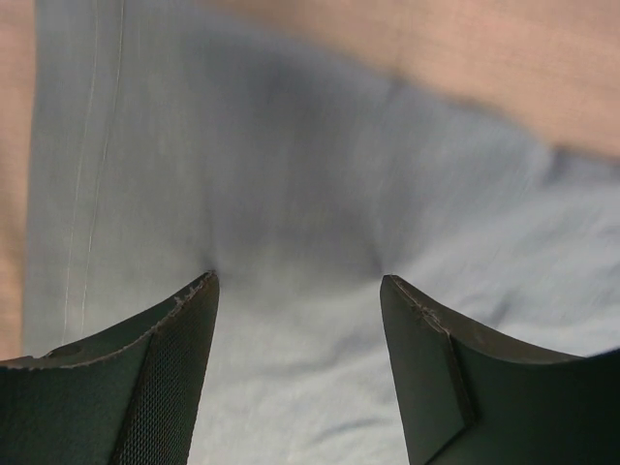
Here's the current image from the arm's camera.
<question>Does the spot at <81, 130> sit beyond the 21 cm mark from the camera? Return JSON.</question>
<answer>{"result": false}</answer>
